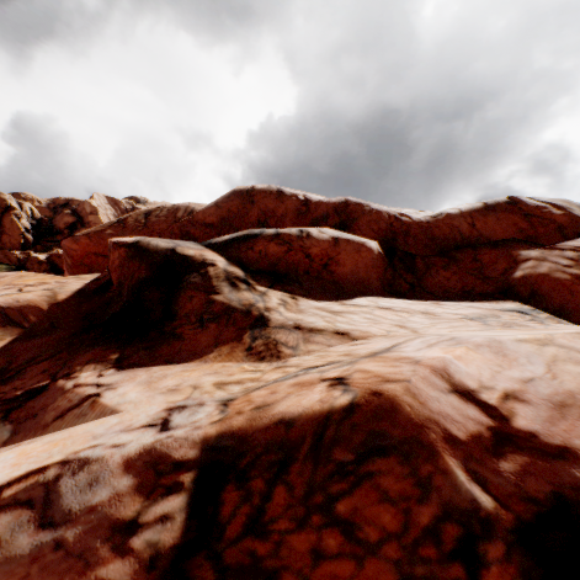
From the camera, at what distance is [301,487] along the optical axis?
176 inches

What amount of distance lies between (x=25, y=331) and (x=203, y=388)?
9.15 m

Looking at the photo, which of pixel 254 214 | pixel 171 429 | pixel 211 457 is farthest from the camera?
pixel 254 214

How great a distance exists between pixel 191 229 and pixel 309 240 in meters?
8.02

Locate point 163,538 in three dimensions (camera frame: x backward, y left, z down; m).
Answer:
(-4.44, 1.51, 2.95)

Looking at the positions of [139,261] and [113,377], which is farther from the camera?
[139,261]

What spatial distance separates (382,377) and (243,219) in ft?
49.9

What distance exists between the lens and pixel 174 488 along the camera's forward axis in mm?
4958

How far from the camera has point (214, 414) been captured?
6.41 meters

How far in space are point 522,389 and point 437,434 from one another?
1.67 m

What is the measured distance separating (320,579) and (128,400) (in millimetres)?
5579

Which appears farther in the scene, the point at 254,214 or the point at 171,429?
the point at 254,214

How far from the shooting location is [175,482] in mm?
5030

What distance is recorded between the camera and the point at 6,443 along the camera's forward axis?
870cm

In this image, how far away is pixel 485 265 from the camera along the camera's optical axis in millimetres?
16647

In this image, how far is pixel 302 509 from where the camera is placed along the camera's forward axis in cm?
426

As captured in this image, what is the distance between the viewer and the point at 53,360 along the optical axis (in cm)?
1153

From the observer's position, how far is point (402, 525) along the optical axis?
383 centimetres

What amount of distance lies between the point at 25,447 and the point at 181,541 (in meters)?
3.58

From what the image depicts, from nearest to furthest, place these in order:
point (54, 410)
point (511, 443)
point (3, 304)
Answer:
point (511, 443)
point (54, 410)
point (3, 304)

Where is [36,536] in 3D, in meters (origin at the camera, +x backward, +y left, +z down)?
(-4.26, 2.99, 2.90)

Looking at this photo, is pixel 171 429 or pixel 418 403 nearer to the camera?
pixel 418 403

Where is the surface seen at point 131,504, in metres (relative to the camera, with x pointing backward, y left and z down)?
(-4.71, 2.02, 2.71)
